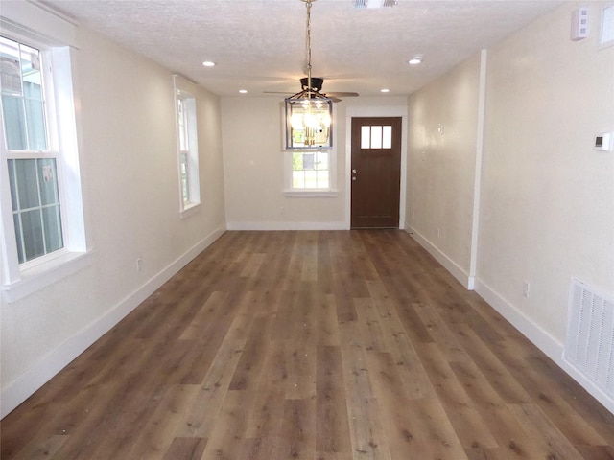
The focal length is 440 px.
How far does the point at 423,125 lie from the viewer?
21.6 feet

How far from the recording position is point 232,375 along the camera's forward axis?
285 centimetres

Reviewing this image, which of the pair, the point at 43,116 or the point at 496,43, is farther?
the point at 496,43

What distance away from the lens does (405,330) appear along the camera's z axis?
11.6 ft

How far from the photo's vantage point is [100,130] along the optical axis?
3.48 m

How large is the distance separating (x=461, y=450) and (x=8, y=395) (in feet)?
7.88

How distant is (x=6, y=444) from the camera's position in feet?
7.06

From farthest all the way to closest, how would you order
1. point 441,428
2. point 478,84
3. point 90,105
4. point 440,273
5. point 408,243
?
point 408,243
point 440,273
point 478,84
point 90,105
point 441,428

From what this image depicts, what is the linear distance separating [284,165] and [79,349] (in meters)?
5.24

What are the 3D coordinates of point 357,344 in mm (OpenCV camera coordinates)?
(377, 859, 3281)

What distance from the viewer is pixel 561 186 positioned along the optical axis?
288 cm

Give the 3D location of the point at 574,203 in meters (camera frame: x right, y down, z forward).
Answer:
(1.67, -0.16, 2.74)

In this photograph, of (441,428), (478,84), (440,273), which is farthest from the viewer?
(440,273)

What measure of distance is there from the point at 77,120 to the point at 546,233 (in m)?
3.41

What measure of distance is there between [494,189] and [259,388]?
2.76 m

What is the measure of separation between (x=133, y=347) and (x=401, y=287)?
2699mm

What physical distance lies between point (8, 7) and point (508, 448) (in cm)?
349

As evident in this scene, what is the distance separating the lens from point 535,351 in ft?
10.2

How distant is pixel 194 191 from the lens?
20.5ft

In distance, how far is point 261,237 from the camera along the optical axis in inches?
292

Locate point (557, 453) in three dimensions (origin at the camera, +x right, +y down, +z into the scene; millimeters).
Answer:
(1181, 1054, 2061)

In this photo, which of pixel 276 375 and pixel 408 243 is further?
pixel 408 243
